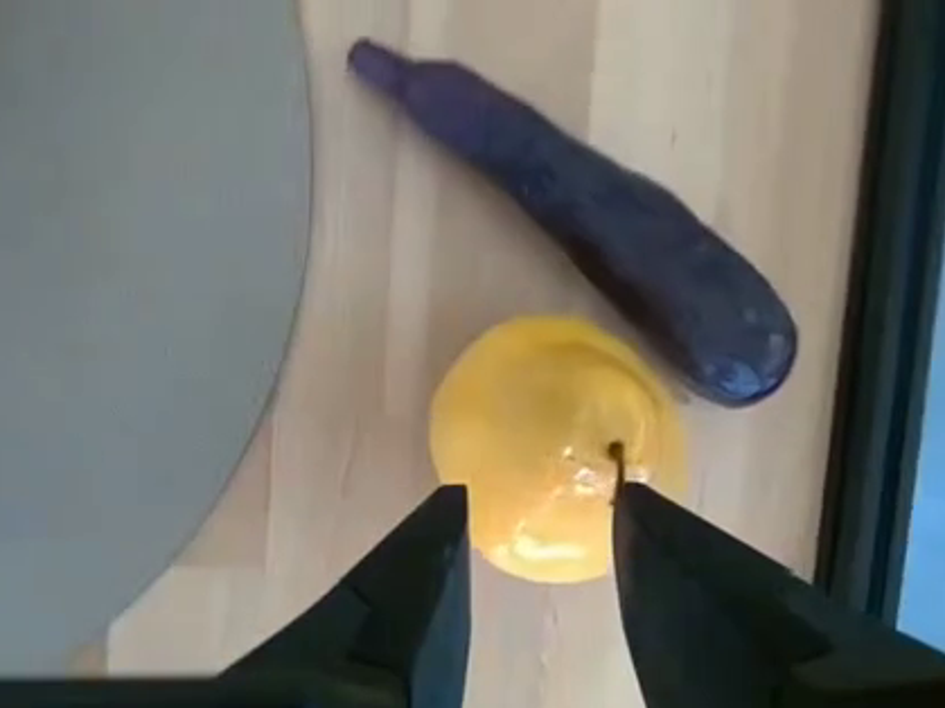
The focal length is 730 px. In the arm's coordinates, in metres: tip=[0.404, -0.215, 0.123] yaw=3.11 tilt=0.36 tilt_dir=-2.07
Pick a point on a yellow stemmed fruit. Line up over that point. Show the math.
Yellow stemmed fruit: at (535, 440)
Going straight down, the gripper lands at: (441, 456)
Error right in the picture ≈ 0.017 m
Error up in the picture ≈ 0.007 m
Picture right, in the arm's axes = (cos(yaw), sin(yaw)) = (cos(3.11), sin(3.11)) = (-1.000, 0.032)
Picture up, in the arm's axes = (-sin(yaw), cos(yaw)) = (-0.032, -1.000)
Move = error right * picture right + error up * picture up = 0.017 * (-1.000, 0.032) + 0.007 * (-0.032, -1.000) = (-0.017, -0.006) m
New position = tip + move = (0.404, -0.215) + (-0.017, -0.006) = (0.387, -0.221) m
Distance to move = sqrt((-0.017)^2 + (-0.006)^2) = 0.018 m
Lined up before the move (within 0.02 m)? 0.018 < 0.02, so yes
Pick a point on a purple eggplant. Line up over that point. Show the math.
Purple eggplant: at (610, 215)
Going straight down, the gripper lands at: (441, 456)
Error right in the picture ≈ 0.050 m
Error up in the picture ≈ 0.069 m
Picture right, in the arm's axes = (cos(yaw), sin(yaw)) = (cos(3.11), sin(3.11)) = (-1.000, 0.032)
Picture up, in the arm's axes = (-sin(yaw), cos(yaw)) = (-0.032, -1.000)
Move = error right * picture right + error up * picture up = 0.050 * (-1.000, 0.032) + 0.069 * (-0.032, -1.000) = (-0.052, -0.067) m
New position = tip + move = (0.404, -0.215) + (-0.052, -0.067) = (0.352, -0.282) m
Distance to move = sqrt((-0.052)^2 + (-0.067)^2) = 0.085 m
Lined up before the move (within 0.02 m)? 0.085 >= 0.02, so no
